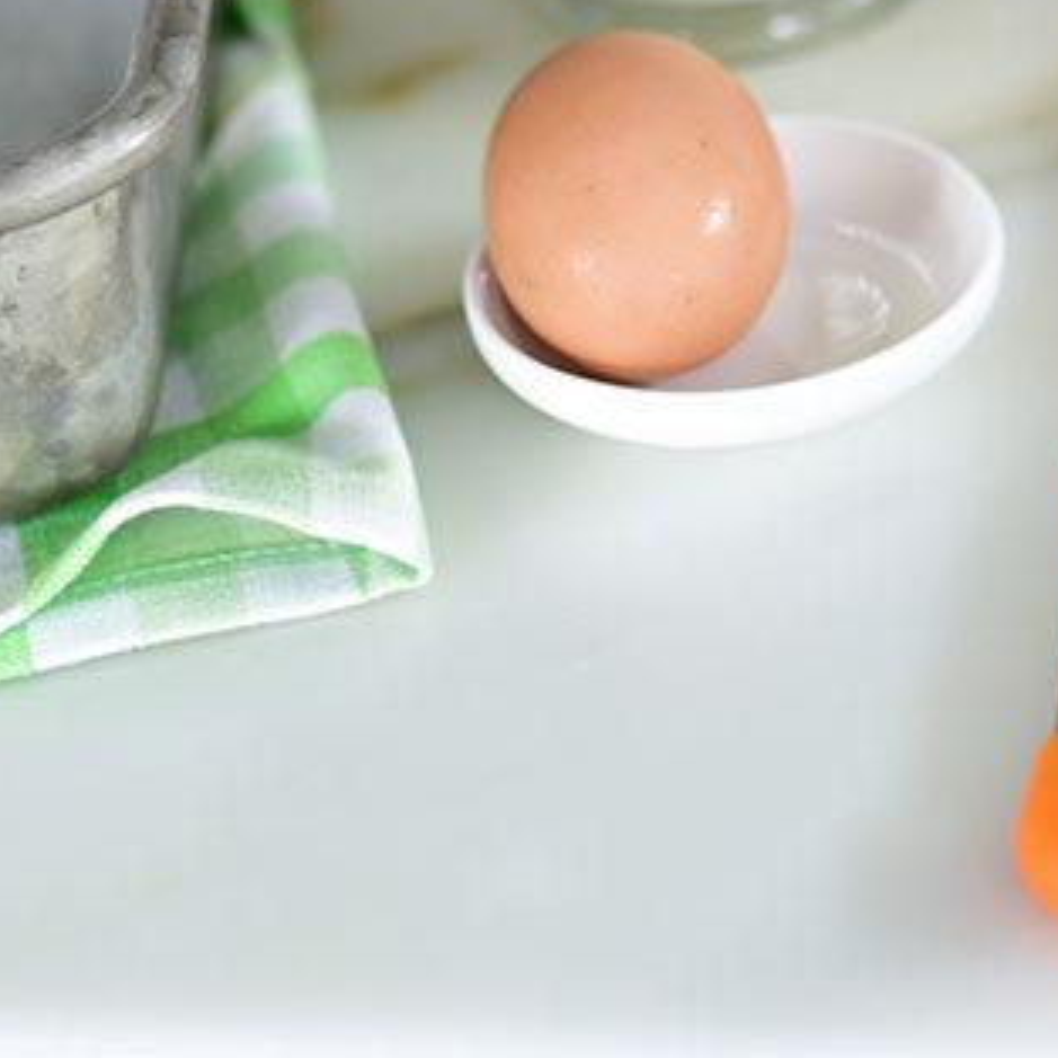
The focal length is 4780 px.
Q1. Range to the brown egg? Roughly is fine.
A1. 74 centimetres

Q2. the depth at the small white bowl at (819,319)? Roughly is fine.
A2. 79 centimetres

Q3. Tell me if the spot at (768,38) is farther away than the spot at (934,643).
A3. yes

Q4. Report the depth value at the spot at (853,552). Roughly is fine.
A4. 74 centimetres

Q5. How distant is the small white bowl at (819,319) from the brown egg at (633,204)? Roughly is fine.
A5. 6 centimetres

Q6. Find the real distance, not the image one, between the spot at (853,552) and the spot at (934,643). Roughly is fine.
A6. 3 centimetres

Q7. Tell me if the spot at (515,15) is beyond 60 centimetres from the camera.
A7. yes

